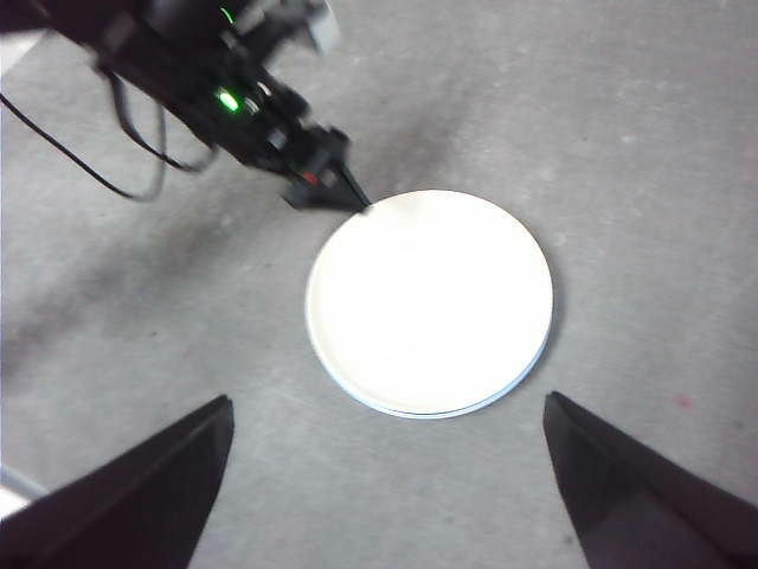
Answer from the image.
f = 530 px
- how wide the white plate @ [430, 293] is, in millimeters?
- That'd be about 208 millimeters.
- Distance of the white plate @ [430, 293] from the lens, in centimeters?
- It's 47.7 centimeters away.
